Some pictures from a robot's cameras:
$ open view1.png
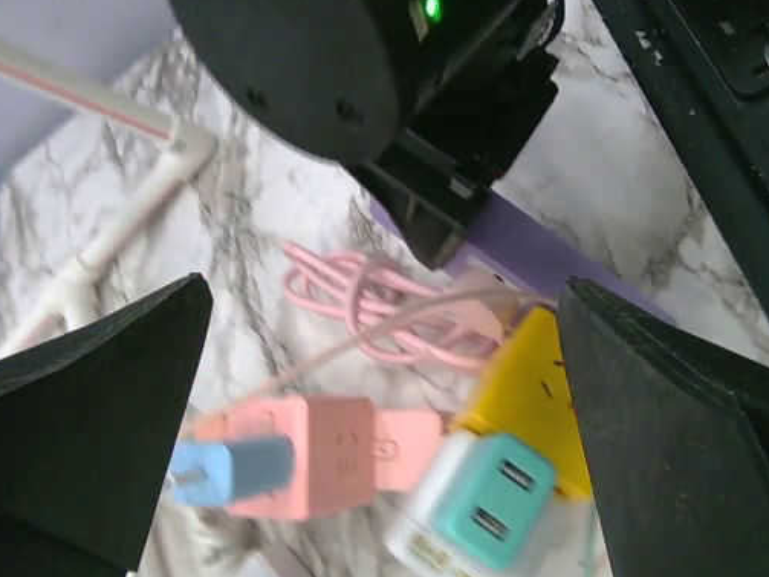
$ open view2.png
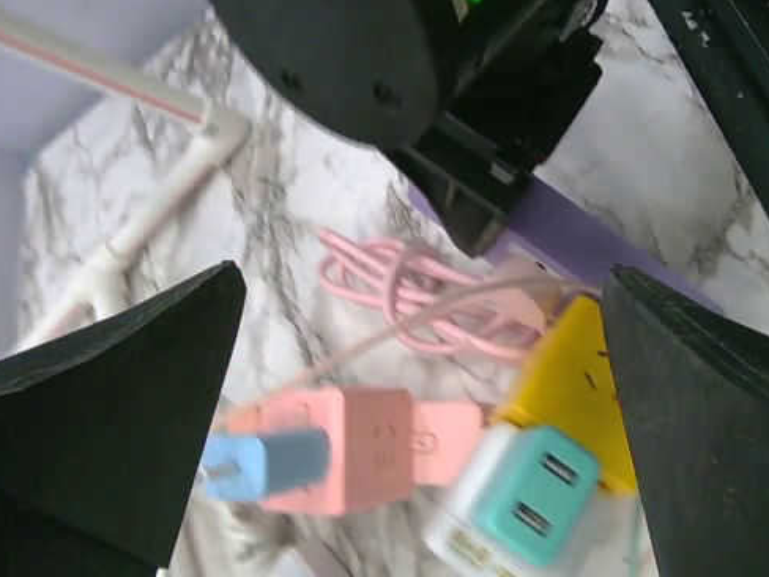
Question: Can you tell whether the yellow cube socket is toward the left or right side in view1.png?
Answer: right

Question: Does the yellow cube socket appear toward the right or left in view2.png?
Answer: right

